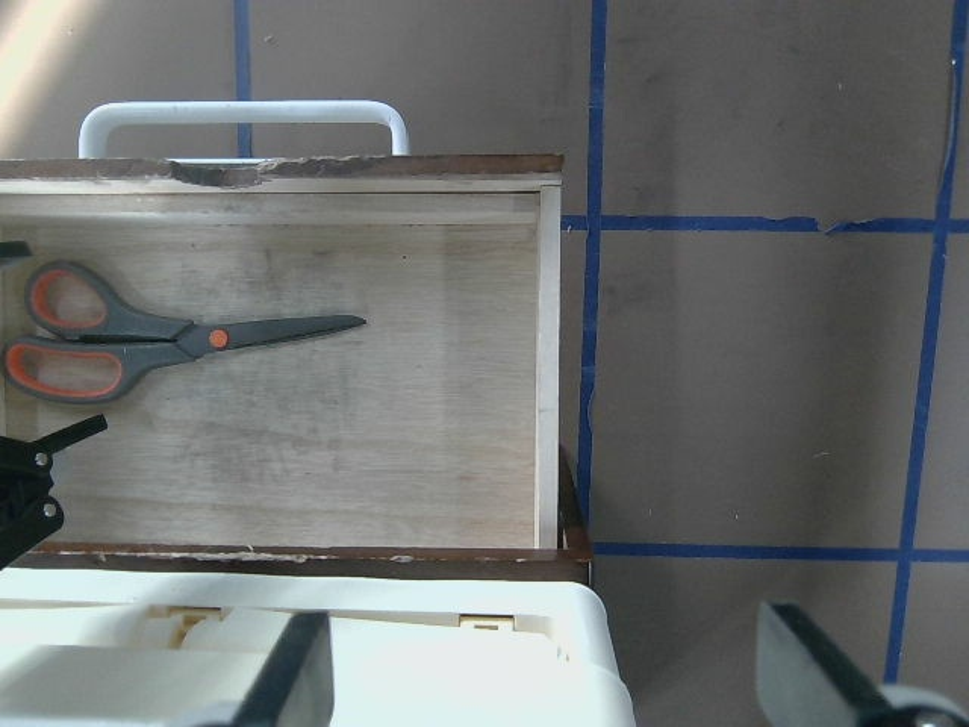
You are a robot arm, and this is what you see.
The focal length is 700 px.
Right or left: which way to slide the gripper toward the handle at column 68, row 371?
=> left
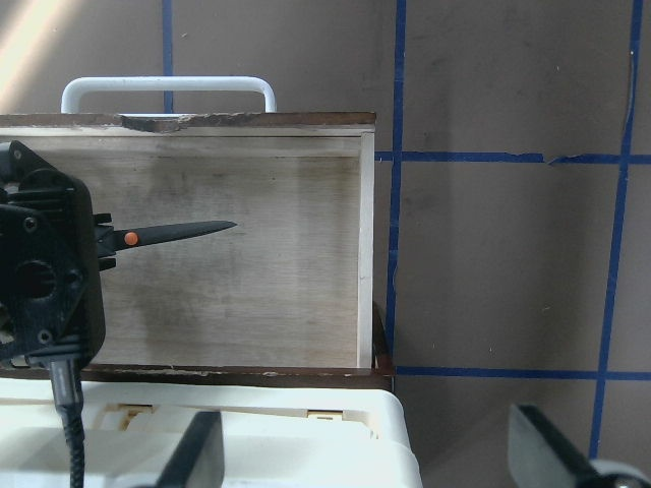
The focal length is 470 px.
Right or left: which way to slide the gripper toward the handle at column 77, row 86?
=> left
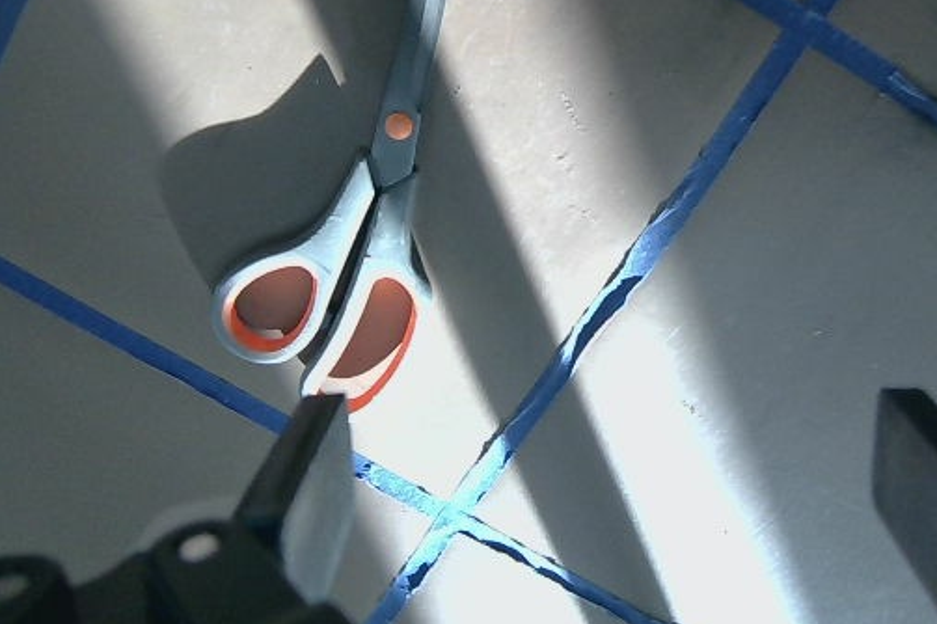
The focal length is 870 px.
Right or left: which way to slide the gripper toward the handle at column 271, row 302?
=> left
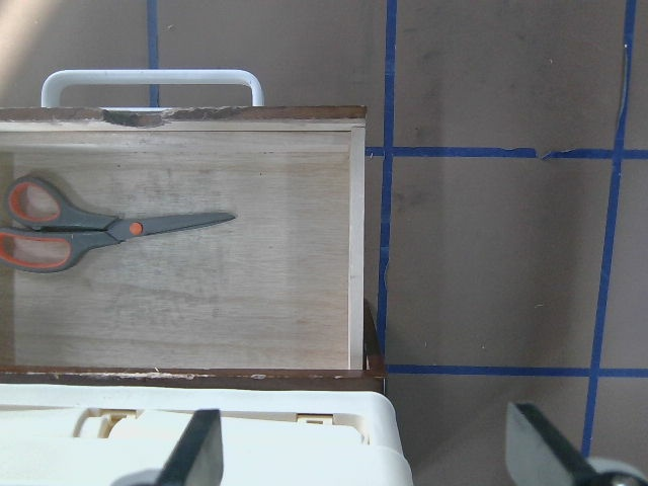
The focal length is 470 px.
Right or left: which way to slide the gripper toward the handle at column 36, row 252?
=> left
